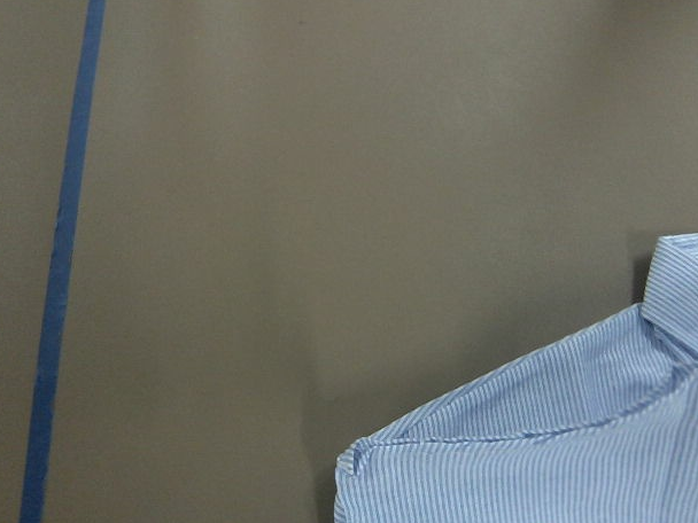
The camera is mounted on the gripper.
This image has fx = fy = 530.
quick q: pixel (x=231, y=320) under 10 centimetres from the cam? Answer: No.
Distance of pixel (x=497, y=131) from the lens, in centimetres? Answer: Approximately 30.4 centimetres.
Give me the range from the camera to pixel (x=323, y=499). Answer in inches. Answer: Approximately 9.4 inches.
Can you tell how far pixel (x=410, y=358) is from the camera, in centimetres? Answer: Approximately 26.0 centimetres.
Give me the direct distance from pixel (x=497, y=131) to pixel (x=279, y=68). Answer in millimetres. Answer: Approximately 130 millimetres.
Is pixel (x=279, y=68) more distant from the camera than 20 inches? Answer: No.
